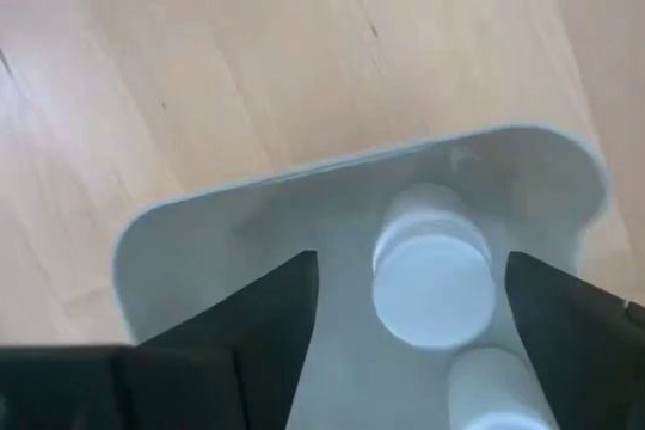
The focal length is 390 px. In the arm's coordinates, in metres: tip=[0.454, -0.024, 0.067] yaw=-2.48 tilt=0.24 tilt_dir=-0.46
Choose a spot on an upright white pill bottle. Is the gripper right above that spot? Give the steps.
Upright white pill bottle: at (432, 281)
Spot straight below the gripper: (413, 281)
Error right in the picture: about 0.006 m
Error up in the picture: about 0.001 m
Picture right, in the arm's axes = (cos(yaw), sin(yaw)) = (cos(-2.48), sin(-2.48)) = (-0.789, -0.614)
Picture up, in the arm's axes = (-sin(yaw), cos(yaw)) = (0.614, -0.789)
Move = error right * picture right + error up * picture up = 0.006 * (-0.789, -0.614) + 0.001 * (0.614, -0.789) = (-0.004, -0.004) m
Target = tip + move = (0.454, -0.024) + (-0.004, -0.004) = (0.450, -0.028) m
Length of the move = sqrt((-0.004)^2 + (-0.004)^2) = 0.006 m
Lined up (within 0.02 m)? 0.006 < 0.02, so yes
